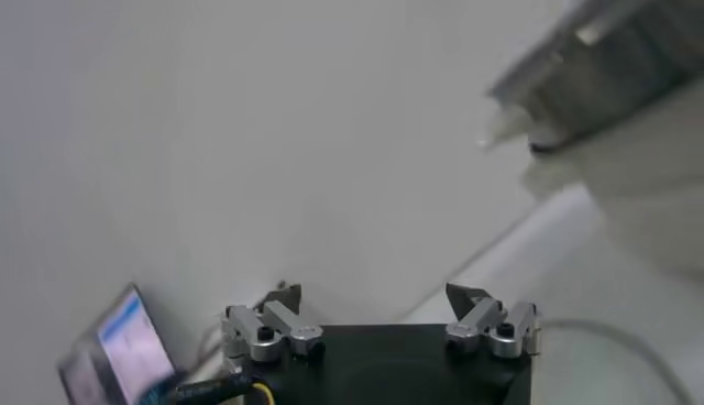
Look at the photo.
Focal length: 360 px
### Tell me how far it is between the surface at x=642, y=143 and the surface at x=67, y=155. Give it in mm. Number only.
1047

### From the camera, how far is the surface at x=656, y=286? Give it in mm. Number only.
312

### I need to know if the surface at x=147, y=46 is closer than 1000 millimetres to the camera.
yes

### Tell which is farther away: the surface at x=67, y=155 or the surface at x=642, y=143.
surface at x=67, y=155

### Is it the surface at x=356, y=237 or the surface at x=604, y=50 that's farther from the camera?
surface at x=356, y=237

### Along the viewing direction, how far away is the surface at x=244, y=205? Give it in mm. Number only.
759

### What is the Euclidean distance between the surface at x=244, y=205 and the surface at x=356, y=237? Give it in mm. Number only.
247

